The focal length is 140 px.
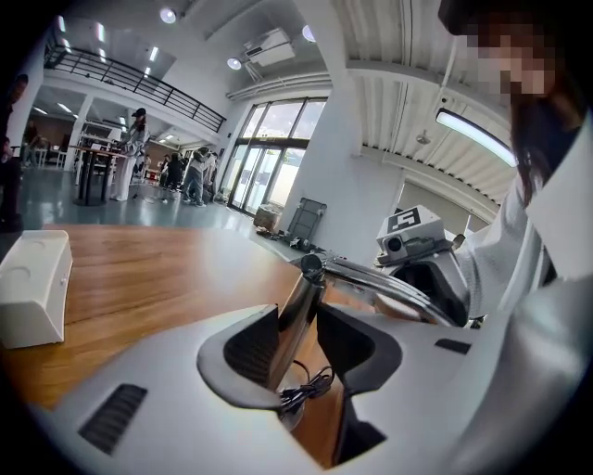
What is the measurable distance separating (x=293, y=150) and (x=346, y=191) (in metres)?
2.245

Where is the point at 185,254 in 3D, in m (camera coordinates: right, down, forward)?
(-0.406, 0.067, 0.437)

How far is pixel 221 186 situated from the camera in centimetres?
521.5

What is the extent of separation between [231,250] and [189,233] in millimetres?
241

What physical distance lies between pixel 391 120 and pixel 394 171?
1.195 m

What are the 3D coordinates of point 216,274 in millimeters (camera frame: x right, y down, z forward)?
(-266, 125, 423)

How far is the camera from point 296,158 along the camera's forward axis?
386.2cm

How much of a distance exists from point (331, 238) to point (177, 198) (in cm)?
437.4

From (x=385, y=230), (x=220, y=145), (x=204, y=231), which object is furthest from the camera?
(x=220, y=145)

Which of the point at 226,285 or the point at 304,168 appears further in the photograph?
the point at 304,168

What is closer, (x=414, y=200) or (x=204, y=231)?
(x=204, y=231)

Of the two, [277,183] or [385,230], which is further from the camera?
[277,183]

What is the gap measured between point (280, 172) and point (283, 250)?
2.704 m

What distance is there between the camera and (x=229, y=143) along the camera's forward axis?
4.784 metres

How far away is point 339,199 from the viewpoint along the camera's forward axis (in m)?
3.017

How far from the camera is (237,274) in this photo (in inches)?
18.68

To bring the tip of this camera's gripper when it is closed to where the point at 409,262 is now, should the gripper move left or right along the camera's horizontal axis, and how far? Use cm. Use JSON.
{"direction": "right", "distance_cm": 14.1}

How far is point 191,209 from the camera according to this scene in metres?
2.864

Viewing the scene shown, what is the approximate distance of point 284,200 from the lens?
156.71 inches

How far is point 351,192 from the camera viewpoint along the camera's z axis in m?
2.904

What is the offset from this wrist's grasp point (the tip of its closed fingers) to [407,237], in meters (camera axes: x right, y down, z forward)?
(0.146, -0.052, 0.055)

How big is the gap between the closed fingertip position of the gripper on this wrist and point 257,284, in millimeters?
400

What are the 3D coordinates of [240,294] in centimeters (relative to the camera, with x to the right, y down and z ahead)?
(-16.6, 17.3, 38.4)

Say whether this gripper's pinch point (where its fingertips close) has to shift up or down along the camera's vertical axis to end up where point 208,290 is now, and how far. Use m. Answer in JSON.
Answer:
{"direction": "down", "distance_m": 0.098}

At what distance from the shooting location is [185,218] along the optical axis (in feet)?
7.207

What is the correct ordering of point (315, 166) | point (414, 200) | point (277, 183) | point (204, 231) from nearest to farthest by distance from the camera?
point (204, 231) → point (414, 200) → point (315, 166) → point (277, 183)

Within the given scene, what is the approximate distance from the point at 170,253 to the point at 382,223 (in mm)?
3199
